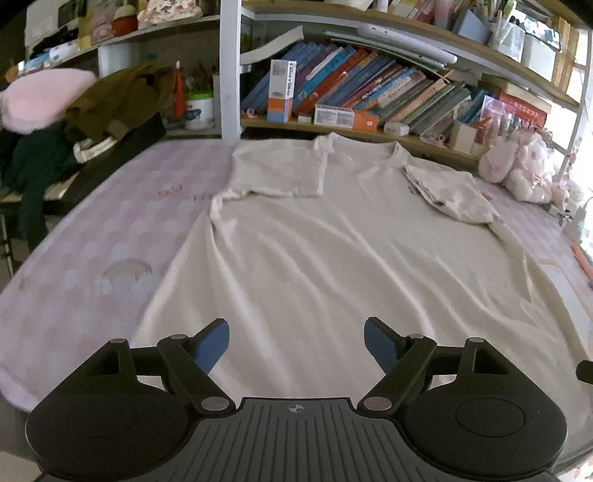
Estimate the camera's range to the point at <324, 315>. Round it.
Its depth is about 24 cm.
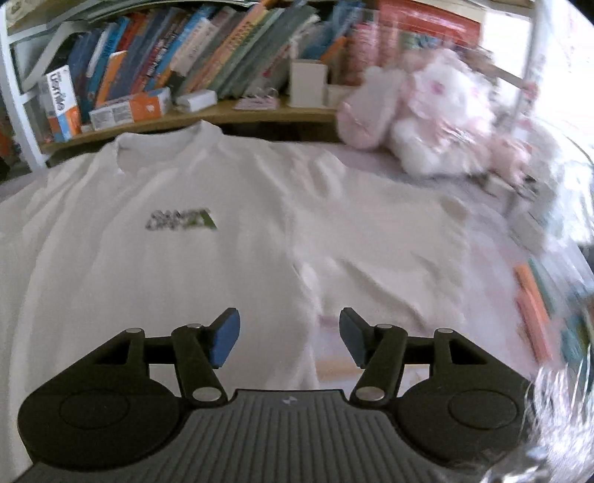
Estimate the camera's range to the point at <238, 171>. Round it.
Its depth is about 31 cm.
